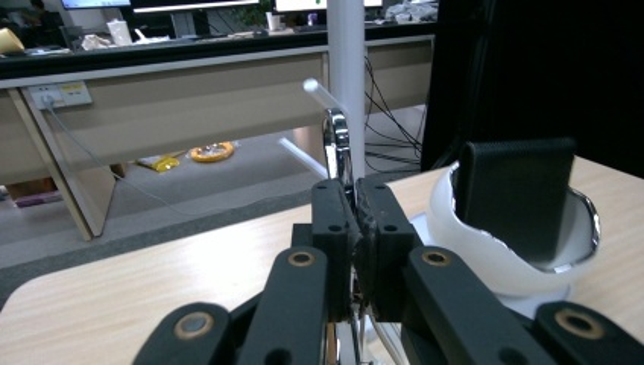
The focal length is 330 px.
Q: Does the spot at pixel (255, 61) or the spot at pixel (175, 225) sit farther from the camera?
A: The spot at pixel (175, 225).
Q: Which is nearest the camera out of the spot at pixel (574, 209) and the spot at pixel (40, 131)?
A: The spot at pixel (574, 209).
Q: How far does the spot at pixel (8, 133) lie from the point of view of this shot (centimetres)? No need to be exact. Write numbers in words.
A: One hundred nine centimetres.
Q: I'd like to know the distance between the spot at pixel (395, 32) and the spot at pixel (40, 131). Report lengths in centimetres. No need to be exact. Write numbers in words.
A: One hundred thirty-five centimetres.
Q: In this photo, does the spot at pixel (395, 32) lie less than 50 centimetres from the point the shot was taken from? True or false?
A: False.
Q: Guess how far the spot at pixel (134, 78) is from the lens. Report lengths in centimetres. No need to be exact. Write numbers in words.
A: One hundred sixteen centimetres.
